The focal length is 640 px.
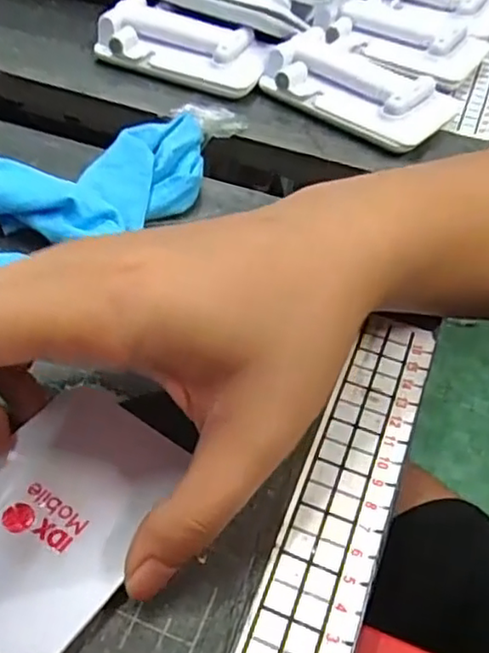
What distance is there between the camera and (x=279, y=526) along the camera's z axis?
0.693 ft

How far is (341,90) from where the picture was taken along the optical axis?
15.72 inches

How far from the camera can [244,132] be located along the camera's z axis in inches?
14.86

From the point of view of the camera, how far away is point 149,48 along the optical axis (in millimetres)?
421

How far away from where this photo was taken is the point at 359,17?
454 millimetres

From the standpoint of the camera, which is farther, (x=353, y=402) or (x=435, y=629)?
(x=435, y=629)

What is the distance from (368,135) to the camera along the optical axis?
1.239 ft

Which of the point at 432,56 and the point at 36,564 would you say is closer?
the point at 36,564

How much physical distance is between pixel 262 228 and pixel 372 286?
4.3 cm

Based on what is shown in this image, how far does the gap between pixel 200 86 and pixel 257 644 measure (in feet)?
1.079

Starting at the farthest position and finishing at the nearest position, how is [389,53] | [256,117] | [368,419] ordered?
1. [389,53]
2. [256,117]
3. [368,419]

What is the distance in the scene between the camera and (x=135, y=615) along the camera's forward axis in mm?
185

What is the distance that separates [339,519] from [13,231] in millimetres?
198

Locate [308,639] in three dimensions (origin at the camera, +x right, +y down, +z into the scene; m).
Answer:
(0.019, 0.095, 0.187)

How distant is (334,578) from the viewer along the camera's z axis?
0.202m

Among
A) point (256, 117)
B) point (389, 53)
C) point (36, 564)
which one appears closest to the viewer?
point (36, 564)

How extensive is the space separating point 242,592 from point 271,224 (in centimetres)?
11.7

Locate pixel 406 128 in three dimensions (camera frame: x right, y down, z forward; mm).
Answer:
(87, -108, 375)

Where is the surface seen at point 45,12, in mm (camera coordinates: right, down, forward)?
(-147, -226, 474)

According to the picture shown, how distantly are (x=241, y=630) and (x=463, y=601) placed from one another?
0.353 m

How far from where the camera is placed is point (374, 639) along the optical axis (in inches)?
8.36

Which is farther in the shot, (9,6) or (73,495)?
(9,6)
